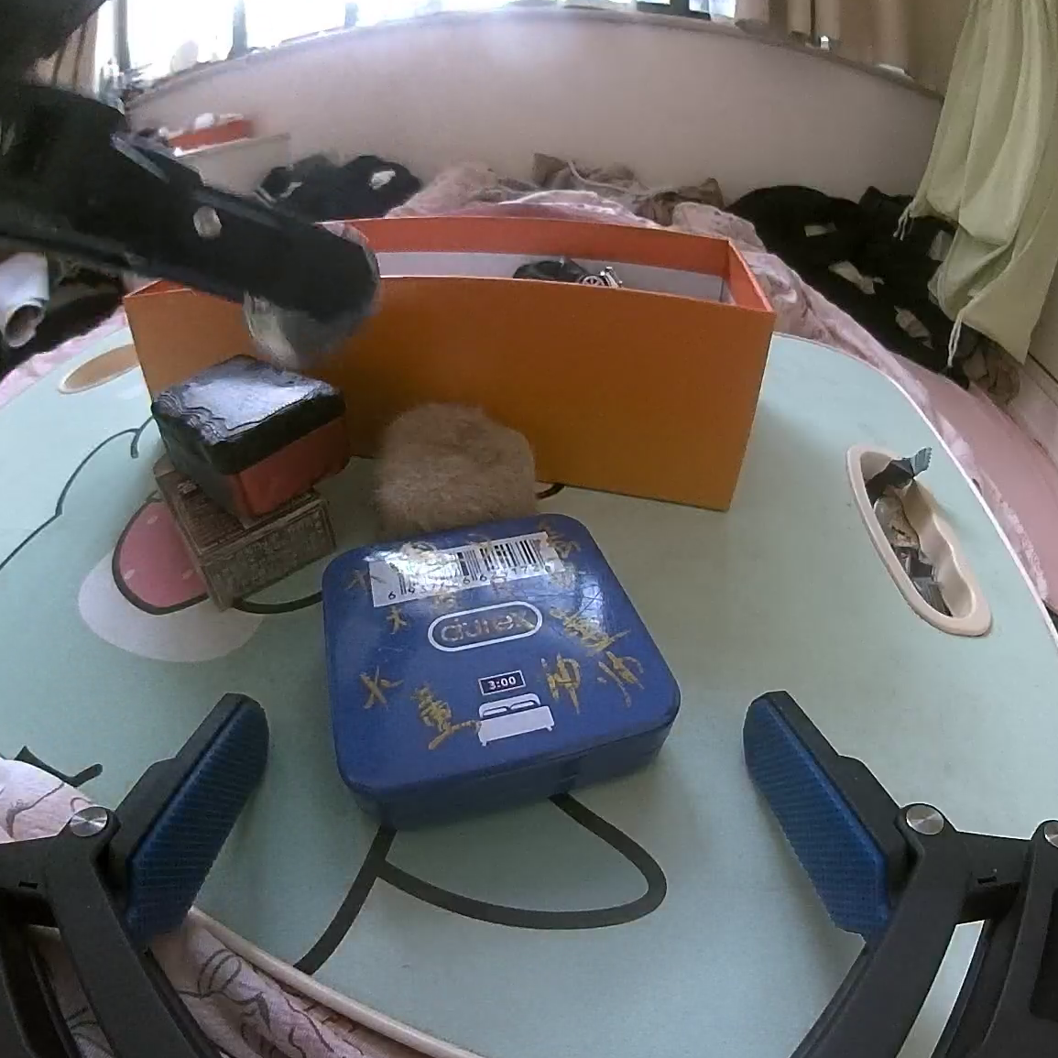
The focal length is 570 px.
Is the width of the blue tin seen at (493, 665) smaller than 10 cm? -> Yep.
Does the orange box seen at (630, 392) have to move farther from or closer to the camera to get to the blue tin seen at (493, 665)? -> closer
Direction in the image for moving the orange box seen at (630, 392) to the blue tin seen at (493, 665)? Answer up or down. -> down
